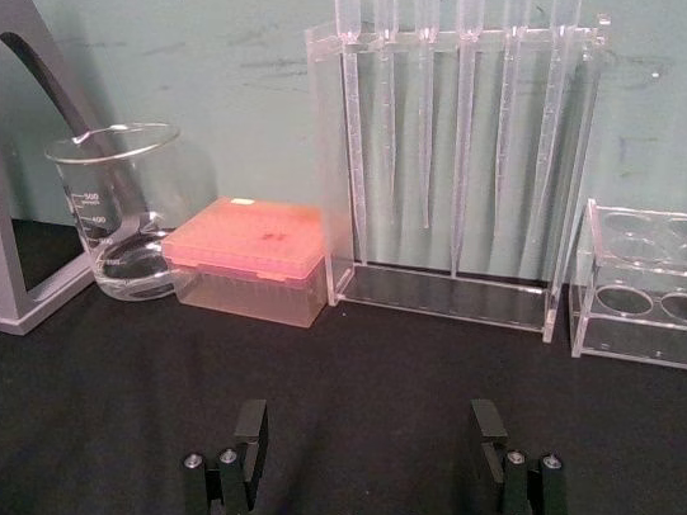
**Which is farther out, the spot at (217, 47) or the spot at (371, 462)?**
the spot at (217, 47)

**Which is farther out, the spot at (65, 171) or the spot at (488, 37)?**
the spot at (65, 171)

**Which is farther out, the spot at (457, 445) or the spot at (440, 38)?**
the spot at (440, 38)

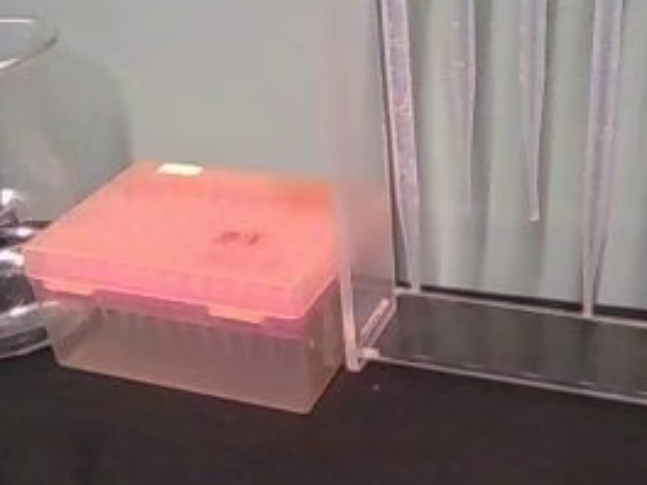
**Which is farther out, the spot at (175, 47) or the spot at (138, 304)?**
the spot at (175, 47)

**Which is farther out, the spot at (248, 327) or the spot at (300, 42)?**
the spot at (300, 42)

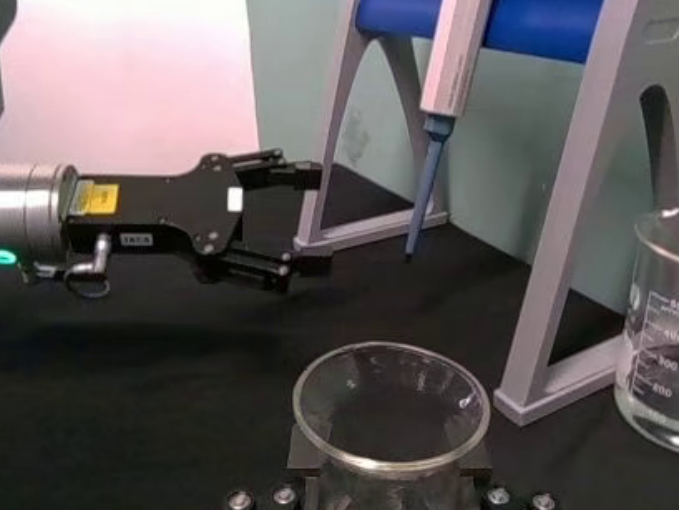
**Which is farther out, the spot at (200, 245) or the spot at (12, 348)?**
the spot at (12, 348)

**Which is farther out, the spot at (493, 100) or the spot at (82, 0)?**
the spot at (82, 0)

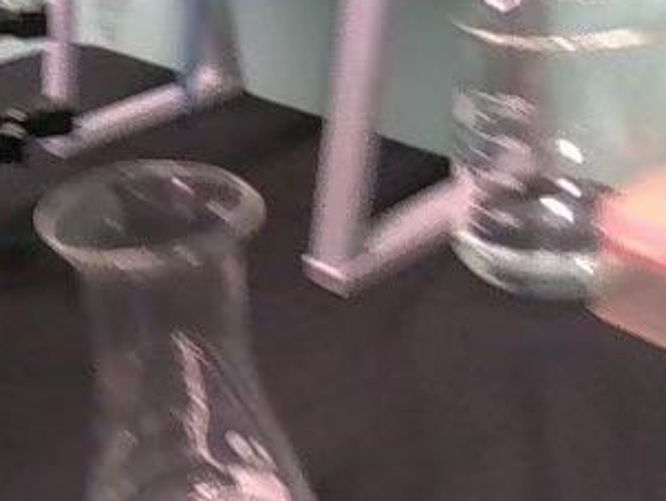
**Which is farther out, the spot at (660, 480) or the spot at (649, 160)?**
the spot at (649, 160)

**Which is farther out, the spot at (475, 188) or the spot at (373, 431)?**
the spot at (475, 188)

